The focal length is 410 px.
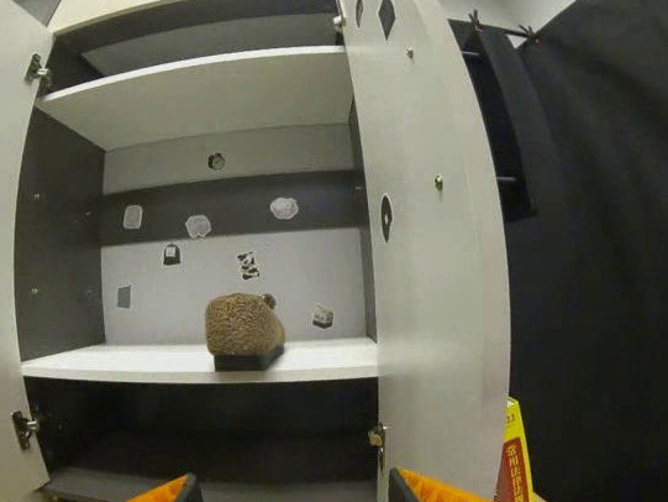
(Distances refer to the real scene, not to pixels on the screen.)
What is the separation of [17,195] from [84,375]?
30.5 cm

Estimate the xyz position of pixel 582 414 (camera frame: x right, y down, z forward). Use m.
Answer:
(0.622, 0.419, 0.738)

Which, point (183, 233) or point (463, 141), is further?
point (183, 233)

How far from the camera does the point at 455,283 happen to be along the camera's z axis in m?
0.188

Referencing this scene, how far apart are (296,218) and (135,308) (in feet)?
1.189

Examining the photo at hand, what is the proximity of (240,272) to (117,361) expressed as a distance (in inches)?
11.59

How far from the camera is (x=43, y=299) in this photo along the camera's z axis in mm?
476

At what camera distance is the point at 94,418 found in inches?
21.67

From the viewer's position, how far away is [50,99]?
1.468 feet

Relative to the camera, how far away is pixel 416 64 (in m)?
0.208

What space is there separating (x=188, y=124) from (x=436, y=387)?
653mm

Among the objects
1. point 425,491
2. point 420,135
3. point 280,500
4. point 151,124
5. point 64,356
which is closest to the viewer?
point 425,491

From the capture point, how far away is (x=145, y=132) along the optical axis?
65.7 centimetres

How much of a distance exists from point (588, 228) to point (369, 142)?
72.1 cm

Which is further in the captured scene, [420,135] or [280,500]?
[280,500]

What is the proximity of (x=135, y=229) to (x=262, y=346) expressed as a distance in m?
0.463

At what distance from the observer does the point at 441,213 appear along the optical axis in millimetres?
202

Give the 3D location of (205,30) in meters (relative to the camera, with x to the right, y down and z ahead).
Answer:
(-0.205, -0.447, 0.561)

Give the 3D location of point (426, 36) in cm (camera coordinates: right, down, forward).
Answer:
(5.4, -13.3, 18.1)

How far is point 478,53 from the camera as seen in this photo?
21.0 centimetres

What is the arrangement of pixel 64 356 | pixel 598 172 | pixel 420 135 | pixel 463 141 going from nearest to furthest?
pixel 463 141
pixel 420 135
pixel 64 356
pixel 598 172

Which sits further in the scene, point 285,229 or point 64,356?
point 285,229

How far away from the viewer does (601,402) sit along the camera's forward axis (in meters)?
0.697
